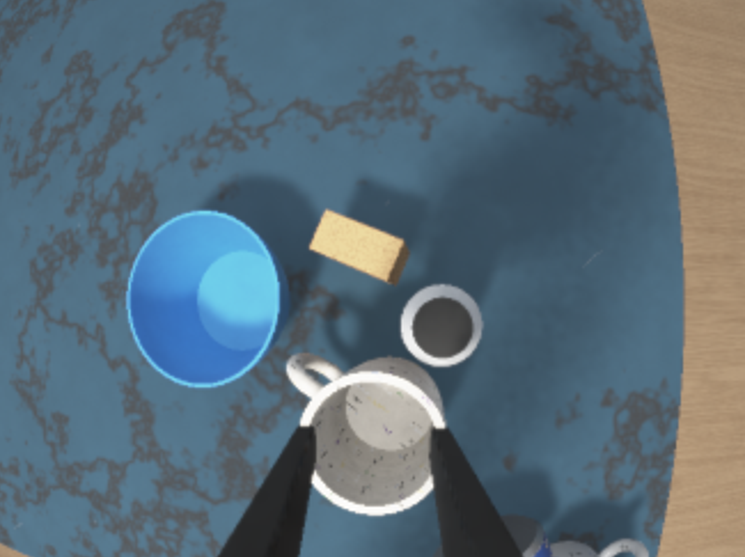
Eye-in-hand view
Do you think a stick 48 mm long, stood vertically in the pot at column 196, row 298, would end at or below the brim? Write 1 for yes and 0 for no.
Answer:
1
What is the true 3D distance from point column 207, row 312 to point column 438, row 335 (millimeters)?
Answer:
211
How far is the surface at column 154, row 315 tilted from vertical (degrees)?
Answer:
11
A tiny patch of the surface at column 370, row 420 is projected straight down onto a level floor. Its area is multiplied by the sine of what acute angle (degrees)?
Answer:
90
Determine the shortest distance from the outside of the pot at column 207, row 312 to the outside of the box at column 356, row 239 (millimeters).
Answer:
23
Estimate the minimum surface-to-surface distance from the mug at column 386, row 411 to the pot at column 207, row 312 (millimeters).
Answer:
15
